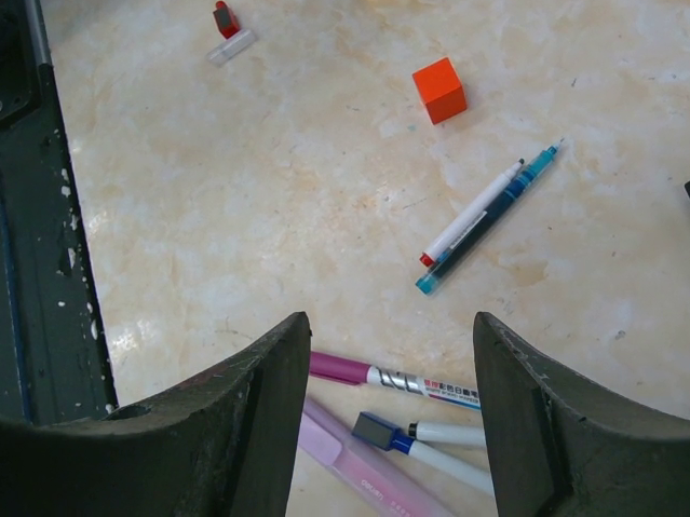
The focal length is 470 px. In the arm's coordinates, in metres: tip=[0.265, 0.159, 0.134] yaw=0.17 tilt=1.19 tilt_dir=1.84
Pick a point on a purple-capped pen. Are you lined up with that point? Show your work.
Purple-capped pen: pixel (348, 371)
Where the gripper would land if lowered straight down: (444, 362)
Gap right in the image ≈ -0.055 m
Gap up in the image ≈ -0.005 m
Image right, in the arm's axes = (cos(yaw), sin(yaw)) = (cos(0.17), sin(0.17)) = (0.986, 0.169)
Image up, in the arm's axes = (-sin(yaw), cos(yaw)) = (-0.169, 0.986)
Move = gap right × image right + gap up × image up = -0.055 × (0.986, 0.169) + (-0.005) × (-0.169, 0.986) = (-0.053, -0.014) m
Target = tip + move = (0.265, 0.159) + (-0.053, -0.014) = (0.212, 0.145) m
Length of the move = √((-0.053)² + (-0.014)²) = 0.055 m
Lined up (within 0.02 m)? 0.055 ≥ 0.02, so no
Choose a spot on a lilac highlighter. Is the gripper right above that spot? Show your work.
Lilac highlighter: pixel (354, 462)
Where the gripper would land if lowered straight down: (444, 362)
Gap right in the image ≈ -0.048 m
Gap up in the image ≈ -0.053 m
Image right, in the arm's axes = (cos(yaw), sin(yaw)) = (cos(0.17), sin(0.17)) = (0.986, 0.169)
Image up, in the arm's axes = (-sin(yaw), cos(yaw)) = (-0.169, 0.986)
Move = gap right × image right + gap up × image up = -0.048 × (0.986, 0.169) + (-0.053) × (-0.169, 0.986) = (-0.038, -0.060) m
Target = tip + move = (0.265, 0.159) + (-0.038, -0.060) = (0.227, 0.099) m
Length of the move = √((-0.038)² + (-0.060)²) = 0.071 m
Lined up (within 0.02 m)? 0.071 ≥ 0.02, so no
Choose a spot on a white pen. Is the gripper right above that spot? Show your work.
White pen: pixel (431, 431)
Where the gripper would land if lowered straight down: (444, 362)
Gap right in the image ≈ -0.007 m
Gap up in the image ≈ -0.036 m
Image right, in the arm's axes = (cos(yaw), sin(yaw)) = (cos(0.17), sin(0.17)) = (0.986, 0.169)
Image up, in the arm's axes = (-sin(yaw), cos(yaw)) = (-0.169, 0.986)
Move = gap right × image right + gap up × image up = -0.007 × (0.986, 0.169) + (-0.036) × (-0.169, 0.986) = (-0.001, -0.037) m
Target = tip + move = (0.265, 0.159) + (-0.001, -0.037) = (0.264, 0.122) m
Length of the move = √((-0.001)² + (-0.037)²) = 0.037 m
Lined up (within 0.02 m)? 0.037 ≥ 0.02, so no
